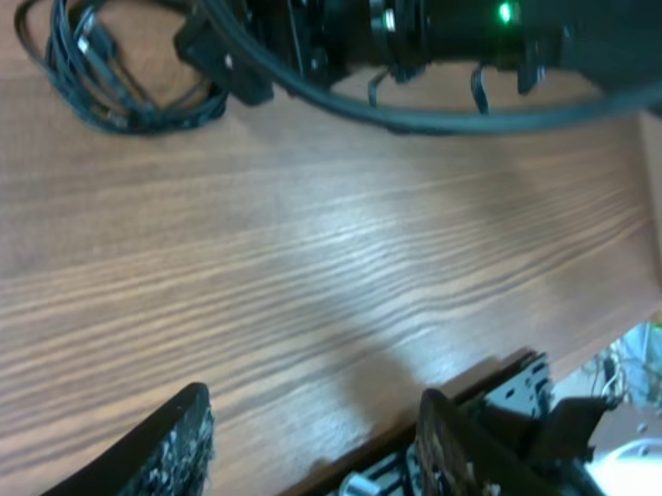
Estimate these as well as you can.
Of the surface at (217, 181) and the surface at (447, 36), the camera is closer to the surface at (447, 36).
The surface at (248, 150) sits 36.6 cm from the camera.
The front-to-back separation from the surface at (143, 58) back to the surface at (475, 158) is 19.6 cm.
